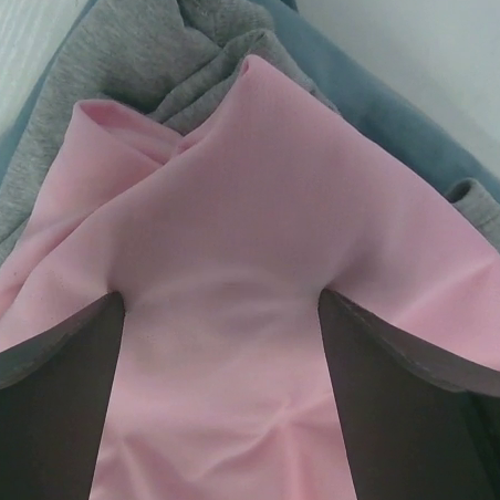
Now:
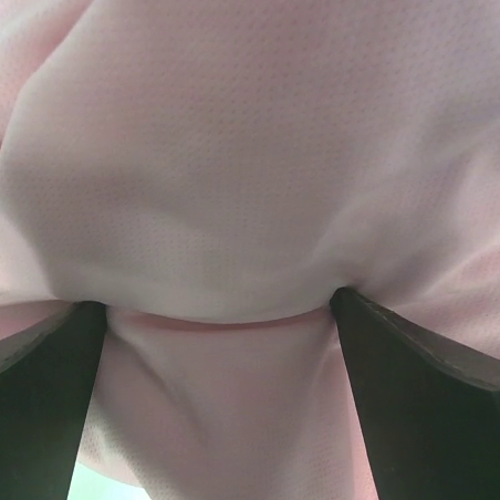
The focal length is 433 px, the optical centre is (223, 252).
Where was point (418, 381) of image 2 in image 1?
on the gripper
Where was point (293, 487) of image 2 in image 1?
out of view
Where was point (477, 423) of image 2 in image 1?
on the gripper
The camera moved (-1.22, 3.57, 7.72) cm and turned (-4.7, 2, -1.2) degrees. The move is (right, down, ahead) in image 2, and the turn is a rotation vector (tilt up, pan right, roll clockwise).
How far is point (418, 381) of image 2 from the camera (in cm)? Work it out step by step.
Match in image 1: it moves with the camera, so can't triangulate
Depth by eye ~ 8.8 cm
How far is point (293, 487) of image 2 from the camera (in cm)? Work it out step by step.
Match in image 1: out of view, so can't triangulate
Depth by eye ~ 14.3 cm
